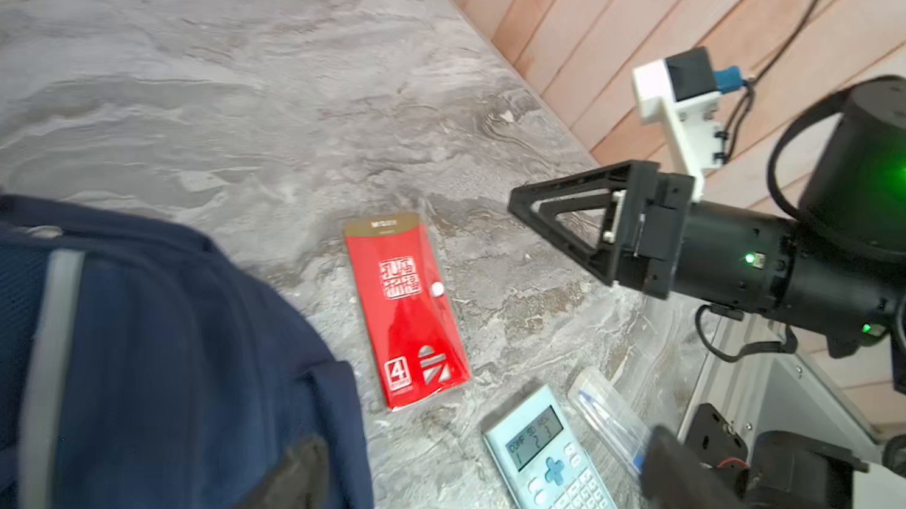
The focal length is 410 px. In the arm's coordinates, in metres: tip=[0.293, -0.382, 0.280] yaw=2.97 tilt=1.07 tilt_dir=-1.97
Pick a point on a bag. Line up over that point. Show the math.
Bag: pixel (131, 379)
Going straight down, the gripper lands at: (353, 478)
Gap right in the picture ≈ -0.119 m
Gap up in the picture ≈ 0.039 m
Picture right, in the arm's axes = (cos(yaw), sin(yaw)) = (cos(2.97), sin(2.97)) = (-0.985, 0.171)
Picture up, in the arm's axes = (-sin(yaw), cos(yaw)) = (-0.171, -0.985)
Move = gap right × picture right + gap up × picture up = -0.119 × (-0.985, 0.171) + 0.039 × (-0.171, -0.985) = (0.111, -0.059) m
New position = tip + move = (0.293, -0.382) + (0.111, -0.059) = (0.404, -0.441) m
Length of the move = √(0.111² + (-0.059)²) = 0.126 m
Already lined up (within 0.02 m)? 0.126 ≥ 0.02, so no
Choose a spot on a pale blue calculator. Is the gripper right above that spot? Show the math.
Pale blue calculator: pixel (562, 479)
Going straight down, the gripper lands at: (353, 478)
Gap right in the picture ≈ 0.186 m
Gap up in the picture ≈ 0.002 m
Picture right, in the arm's axes = (cos(yaw), sin(yaw)) = (cos(2.97), sin(2.97)) = (-0.985, 0.171)
Picture up, in the arm's axes = (-sin(yaw), cos(yaw)) = (-0.171, -0.985)
Move = gap right × picture right + gap up × picture up = 0.186 × (-0.985, 0.171) + 0.002 × (-0.171, -0.985) = (-0.184, 0.030) m
New position = tip + move = (0.293, -0.382) + (-0.184, 0.030) = (0.109, -0.352) m
Length of the move = √((-0.184)² + 0.030²) = 0.186 m
Lined up (within 0.02 m)? 0.186 ≥ 0.02, so no
